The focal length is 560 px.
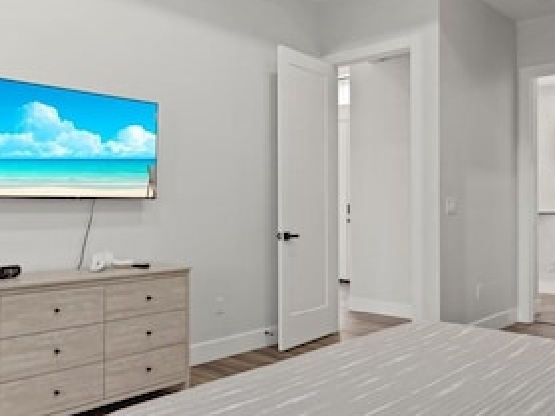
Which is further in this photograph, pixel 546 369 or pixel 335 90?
pixel 335 90

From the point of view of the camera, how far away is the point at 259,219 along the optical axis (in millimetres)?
4303

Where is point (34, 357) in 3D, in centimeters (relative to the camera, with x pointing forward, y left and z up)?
(262, 115, -70)

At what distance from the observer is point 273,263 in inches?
175

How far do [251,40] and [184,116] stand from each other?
92 centimetres

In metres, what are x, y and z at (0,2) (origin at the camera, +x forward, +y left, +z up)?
(2.90, 1.46, 1.08)

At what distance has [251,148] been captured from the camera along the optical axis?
424 centimetres

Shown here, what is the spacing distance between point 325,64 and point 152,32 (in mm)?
1592

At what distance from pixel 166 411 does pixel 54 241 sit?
2113 millimetres

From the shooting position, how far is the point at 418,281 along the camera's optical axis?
4.30 m

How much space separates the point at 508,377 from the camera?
1.58 m

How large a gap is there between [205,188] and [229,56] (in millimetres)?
991

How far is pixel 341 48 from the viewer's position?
4.80 meters

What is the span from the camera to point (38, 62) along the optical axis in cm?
306

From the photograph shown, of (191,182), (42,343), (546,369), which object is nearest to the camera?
(546,369)

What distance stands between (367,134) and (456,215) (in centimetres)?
182

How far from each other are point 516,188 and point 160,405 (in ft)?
15.9

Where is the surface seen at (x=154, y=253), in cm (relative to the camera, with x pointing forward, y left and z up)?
(361, 80, -29)

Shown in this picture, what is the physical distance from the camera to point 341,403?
1353 millimetres

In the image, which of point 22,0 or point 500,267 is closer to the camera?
point 22,0

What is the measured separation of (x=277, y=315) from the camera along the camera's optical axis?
4.43 m

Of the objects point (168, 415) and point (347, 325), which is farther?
point (347, 325)

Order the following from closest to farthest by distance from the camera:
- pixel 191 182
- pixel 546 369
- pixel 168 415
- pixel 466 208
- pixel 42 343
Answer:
pixel 168 415 → pixel 546 369 → pixel 42 343 → pixel 191 182 → pixel 466 208
